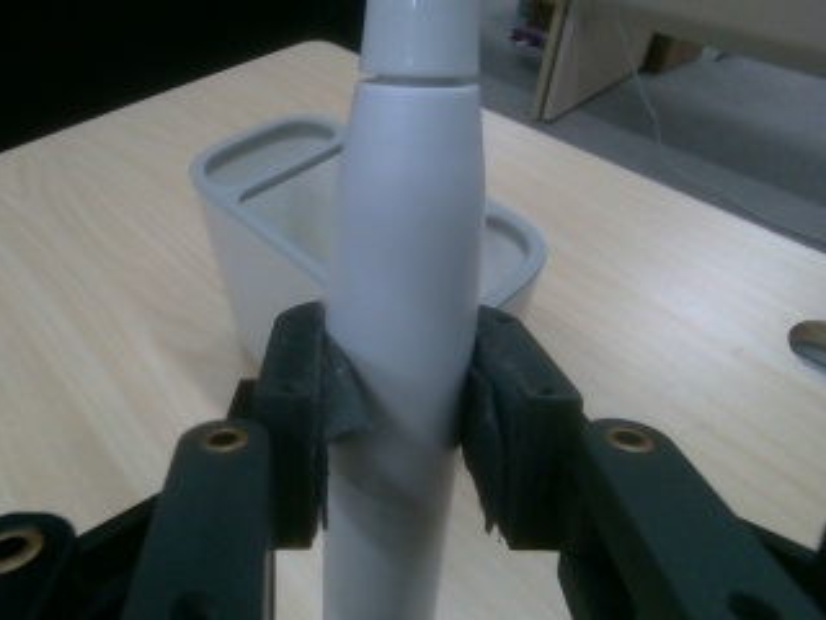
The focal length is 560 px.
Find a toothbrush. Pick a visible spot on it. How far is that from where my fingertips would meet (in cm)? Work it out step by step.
Where the fingertips would meet: at (384, 342), depth: about 11.2 cm
Toothbrush: at (409, 259), depth: about 8.0 cm
Ahead = object depth - fingertip depth = 8.0 - 11.2 = -3.2 cm
Right of the fingertips: about 0.1 cm
Down from the fingertips: about -1.4 cm
Total distance = sqrt(ahead^2 + right^2 + down^2) = sqrt((-3.2)^2 + 0.1^2 + (-1.4)^2) = 3.5 cm
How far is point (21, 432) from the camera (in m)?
0.29
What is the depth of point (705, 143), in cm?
175.7
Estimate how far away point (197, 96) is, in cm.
53.7
